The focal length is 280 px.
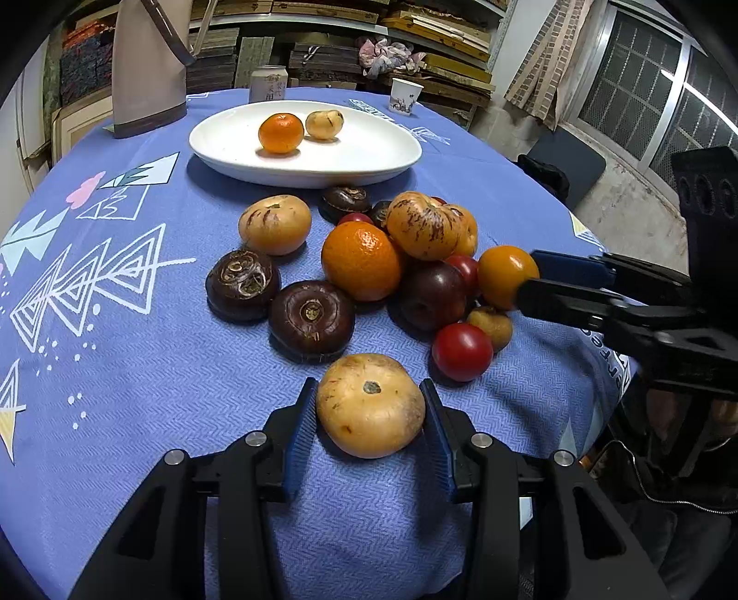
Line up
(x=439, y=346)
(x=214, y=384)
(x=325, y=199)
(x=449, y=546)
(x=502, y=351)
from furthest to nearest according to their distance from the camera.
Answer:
(x=325, y=199)
(x=502, y=351)
(x=439, y=346)
(x=214, y=384)
(x=449, y=546)

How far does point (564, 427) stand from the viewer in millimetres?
135

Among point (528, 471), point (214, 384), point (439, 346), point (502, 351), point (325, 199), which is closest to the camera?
point (528, 471)

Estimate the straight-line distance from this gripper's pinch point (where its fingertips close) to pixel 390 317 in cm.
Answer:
4.8

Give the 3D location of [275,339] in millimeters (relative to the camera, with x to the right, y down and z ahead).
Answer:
(-48, 12, 137)

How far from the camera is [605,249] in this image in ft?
1.121

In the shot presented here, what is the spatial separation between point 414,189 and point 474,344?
0.681ft

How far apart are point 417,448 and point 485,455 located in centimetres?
5.3

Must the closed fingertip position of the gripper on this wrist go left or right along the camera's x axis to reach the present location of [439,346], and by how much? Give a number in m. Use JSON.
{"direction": "right", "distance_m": 0.034}

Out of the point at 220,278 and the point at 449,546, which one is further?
the point at 220,278

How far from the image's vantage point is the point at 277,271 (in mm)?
143

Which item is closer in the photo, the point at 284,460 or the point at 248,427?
the point at 284,460

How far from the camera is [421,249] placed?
0.434 feet

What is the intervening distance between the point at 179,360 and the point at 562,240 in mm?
420

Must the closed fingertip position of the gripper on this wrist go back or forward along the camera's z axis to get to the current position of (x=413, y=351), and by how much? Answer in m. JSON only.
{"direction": "forward", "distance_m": 0.021}

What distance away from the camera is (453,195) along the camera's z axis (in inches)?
11.45

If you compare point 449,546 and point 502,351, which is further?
point 502,351

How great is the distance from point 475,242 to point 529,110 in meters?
1.623

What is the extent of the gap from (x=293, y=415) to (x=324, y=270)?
7.9 cm

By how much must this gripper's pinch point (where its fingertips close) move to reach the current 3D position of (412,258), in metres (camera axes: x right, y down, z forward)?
(0.023, -0.064, 0.018)

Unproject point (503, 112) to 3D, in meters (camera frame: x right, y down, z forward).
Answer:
(0.843, -1.274, 1.315)

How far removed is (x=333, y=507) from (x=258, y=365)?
73 millimetres

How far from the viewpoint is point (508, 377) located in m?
0.152

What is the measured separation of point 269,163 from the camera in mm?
238

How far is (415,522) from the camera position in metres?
0.094

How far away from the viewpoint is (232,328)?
134 millimetres

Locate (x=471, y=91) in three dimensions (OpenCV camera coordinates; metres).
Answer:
(0.617, -1.355, 1.249)
